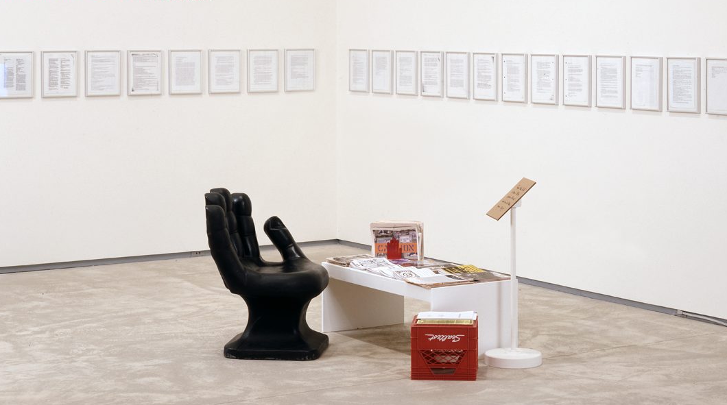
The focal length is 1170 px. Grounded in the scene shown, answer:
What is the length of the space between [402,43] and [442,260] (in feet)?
6.66

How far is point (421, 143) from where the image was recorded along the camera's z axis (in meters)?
10.5

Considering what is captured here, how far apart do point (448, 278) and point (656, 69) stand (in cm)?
242

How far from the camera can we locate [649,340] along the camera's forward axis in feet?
24.7

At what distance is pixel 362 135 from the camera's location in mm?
11315

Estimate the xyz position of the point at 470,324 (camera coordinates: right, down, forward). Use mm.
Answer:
(598, 684, 6550)

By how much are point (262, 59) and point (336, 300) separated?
4026mm

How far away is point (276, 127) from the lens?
1133 centimetres

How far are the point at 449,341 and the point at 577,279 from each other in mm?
2860

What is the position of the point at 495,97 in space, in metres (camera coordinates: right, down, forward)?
(1.10, -0.87, 9.67)

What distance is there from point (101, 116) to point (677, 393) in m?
6.10

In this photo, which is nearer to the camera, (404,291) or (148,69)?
(404,291)

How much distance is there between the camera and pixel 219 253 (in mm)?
6969

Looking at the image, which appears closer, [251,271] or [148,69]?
[251,271]

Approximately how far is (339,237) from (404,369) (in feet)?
16.6

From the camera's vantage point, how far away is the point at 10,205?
10159 mm

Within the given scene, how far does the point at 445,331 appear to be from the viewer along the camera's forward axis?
258 inches

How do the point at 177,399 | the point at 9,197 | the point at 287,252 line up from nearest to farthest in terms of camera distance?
the point at 177,399
the point at 287,252
the point at 9,197

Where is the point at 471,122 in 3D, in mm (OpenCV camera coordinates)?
(922, -685, 9952)

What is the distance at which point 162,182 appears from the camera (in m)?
10.8

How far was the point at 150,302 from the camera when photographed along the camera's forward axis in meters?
8.83

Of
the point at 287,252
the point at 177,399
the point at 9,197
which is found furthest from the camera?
the point at 9,197

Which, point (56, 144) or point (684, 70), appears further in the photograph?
point (56, 144)
